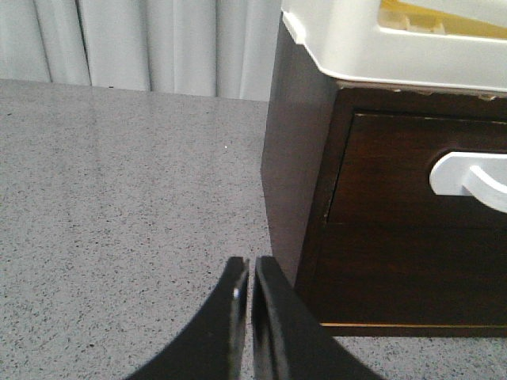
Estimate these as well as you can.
Input: What's the remaining forward stroke to the drawer at (393, 150)?
Output: 12 centimeters
Input: left or right for the drawer at (393, 150)
Output: Right
